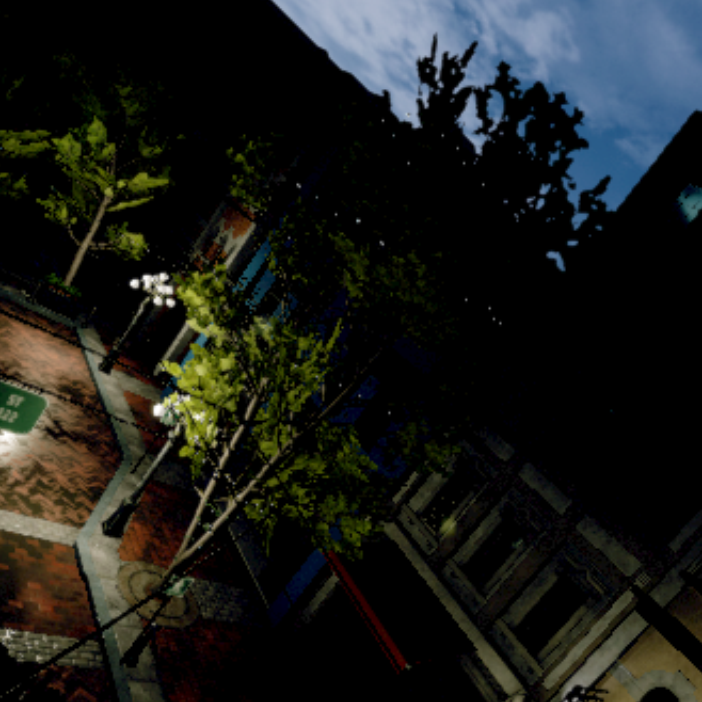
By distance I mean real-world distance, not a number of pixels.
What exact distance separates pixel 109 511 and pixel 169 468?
3755 millimetres

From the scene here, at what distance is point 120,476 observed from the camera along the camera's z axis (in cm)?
1646

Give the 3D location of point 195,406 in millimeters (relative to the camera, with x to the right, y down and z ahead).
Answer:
(-2769, 1057, 12178)

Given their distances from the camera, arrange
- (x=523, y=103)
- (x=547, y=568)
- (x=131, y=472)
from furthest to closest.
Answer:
1. (x=131, y=472)
2. (x=547, y=568)
3. (x=523, y=103)

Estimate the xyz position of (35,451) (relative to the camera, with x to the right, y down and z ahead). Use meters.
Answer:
(-7.13, 2.35, 15.43)

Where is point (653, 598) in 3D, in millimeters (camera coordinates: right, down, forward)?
(4640, 3820, 9934)

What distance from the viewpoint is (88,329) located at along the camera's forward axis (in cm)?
2433

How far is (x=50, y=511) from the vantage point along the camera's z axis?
45.1 ft

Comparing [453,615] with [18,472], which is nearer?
[453,615]

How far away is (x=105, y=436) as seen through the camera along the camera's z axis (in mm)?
18243

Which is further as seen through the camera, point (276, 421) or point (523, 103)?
point (276, 421)

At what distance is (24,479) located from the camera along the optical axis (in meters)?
14.2

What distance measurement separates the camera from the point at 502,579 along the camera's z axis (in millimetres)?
11943

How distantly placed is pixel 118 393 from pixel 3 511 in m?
8.30

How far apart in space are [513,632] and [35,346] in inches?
631

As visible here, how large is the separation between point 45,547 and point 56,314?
12666 millimetres

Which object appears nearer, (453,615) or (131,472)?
(453,615)

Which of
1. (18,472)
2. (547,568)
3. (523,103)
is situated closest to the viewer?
(523,103)

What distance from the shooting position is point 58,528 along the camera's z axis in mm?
13398

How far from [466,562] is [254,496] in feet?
13.8

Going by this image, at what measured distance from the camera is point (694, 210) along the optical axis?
12607 millimetres

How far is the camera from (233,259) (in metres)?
23.8

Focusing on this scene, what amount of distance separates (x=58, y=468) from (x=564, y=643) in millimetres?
11390
